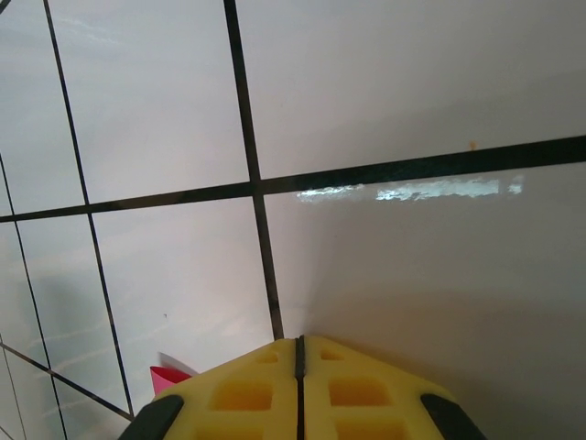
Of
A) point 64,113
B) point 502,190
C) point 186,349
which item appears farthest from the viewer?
point 64,113

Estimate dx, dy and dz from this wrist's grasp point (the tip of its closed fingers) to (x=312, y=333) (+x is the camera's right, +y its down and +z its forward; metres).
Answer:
(0.003, -0.006, 0.000)

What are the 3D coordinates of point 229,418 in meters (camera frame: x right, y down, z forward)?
(-0.010, 0.031, 0.058)

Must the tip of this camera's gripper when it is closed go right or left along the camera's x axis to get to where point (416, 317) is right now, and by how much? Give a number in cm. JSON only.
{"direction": "right", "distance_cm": 2.4}

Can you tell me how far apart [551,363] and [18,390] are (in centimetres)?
36.2

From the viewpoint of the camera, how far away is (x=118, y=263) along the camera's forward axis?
14.8cm

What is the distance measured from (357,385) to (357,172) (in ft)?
0.142

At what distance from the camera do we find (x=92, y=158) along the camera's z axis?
0.145 metres

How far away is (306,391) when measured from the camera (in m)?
0.065

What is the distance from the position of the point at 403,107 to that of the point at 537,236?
0.033 metres

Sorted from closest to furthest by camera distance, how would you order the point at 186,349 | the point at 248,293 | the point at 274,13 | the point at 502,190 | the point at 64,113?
the point at 502,190
the point at 274,13
the point at 248,293
the point at 186,349
the point at 64,113

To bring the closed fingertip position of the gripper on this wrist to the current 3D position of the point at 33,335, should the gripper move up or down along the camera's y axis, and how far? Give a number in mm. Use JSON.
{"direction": "down", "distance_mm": 39}

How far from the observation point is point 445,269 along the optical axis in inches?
2.76

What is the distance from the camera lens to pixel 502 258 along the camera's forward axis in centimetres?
6.4

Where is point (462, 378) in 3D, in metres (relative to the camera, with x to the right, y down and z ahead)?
(0.034, 0.031, 0.072)

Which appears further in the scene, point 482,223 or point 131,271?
point 131,271

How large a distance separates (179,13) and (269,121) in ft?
0.146

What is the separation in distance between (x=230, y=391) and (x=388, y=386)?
0.030 metres

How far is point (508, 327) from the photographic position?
0.065 metres

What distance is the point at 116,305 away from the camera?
15.6cm

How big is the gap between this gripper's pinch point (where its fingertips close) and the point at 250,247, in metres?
0.032

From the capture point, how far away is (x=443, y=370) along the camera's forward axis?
74 millimetres

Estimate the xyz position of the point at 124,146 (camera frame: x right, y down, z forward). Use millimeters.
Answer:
(-60, -28, 129)

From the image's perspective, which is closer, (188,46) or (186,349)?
(188,46)

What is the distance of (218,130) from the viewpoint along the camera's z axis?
100 millimetres

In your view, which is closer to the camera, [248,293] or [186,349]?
[248,293]

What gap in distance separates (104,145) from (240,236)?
2.94 inches
